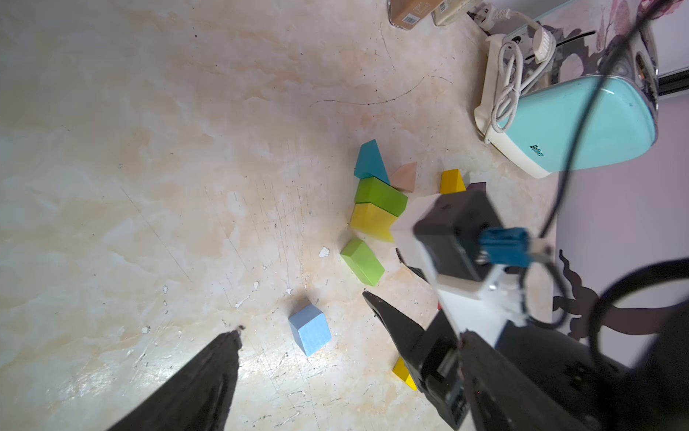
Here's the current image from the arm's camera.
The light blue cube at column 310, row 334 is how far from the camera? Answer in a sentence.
Along the camera's viewing axis, the light blue cube at column 310, row 334 is 9.7 in out.
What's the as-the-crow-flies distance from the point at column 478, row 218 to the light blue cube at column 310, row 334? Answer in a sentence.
Measured point to point, the point at column 478, row 218 and the light blue cube at column 310, row 334 are 7.7 in apart.
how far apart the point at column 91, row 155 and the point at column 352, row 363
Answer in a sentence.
The segment joining the point at column 91, row 155 and the point at column 352, row 363 has a length of 12.6 in.
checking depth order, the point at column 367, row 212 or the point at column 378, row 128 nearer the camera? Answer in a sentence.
In the depth comparison of the point at column 367, row 212 and the point at column 378, row 128, the closer one is the point at column 367, row 212.
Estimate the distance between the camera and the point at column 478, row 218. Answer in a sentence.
The depth at the point at column 478, row 218 is 4.6 in.
